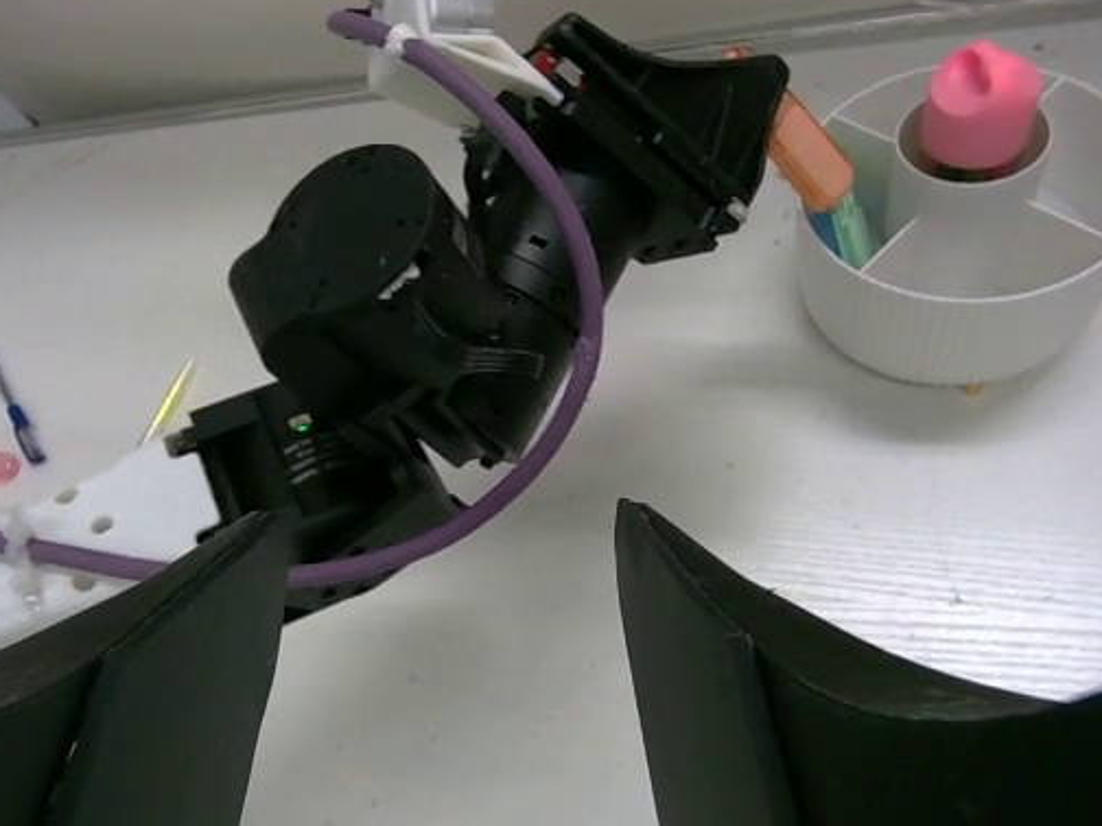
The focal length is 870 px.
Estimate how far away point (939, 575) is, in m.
0.407
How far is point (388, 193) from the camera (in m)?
0.245
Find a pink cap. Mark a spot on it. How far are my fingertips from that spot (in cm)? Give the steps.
Where the fingertips would meet: at (450, 524), depth ≈ 14.9 cm
Pink cap: at (985, 90), depth ≈ 34.4 cm
Forward = object depth - fingertip depth = 34.4 - 14.9 = 19.5 cm
Right of the fingertips ≈ 20.8 cm
Down from the fingertips ≈ -14.9 cm
Straight-line distance = √(forward² + right² + down²) = √(19.5² + 20.8² + (-14.9)²) = 32.2 cm
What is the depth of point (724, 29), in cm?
64.2
